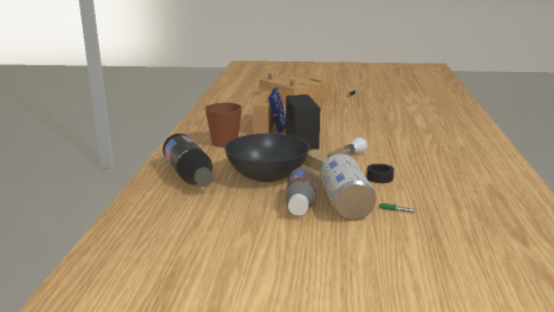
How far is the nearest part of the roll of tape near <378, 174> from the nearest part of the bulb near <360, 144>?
8.2cm
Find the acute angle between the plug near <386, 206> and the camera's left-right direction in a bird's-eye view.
20°
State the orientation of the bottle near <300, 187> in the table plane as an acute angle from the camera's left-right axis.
83°
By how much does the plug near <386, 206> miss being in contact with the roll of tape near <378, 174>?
9.6cm
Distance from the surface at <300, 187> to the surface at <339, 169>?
6.9cm
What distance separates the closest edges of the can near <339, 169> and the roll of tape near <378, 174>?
4.4cm
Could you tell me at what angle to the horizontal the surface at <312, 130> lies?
90°
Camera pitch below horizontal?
21°
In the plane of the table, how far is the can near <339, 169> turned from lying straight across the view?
84°
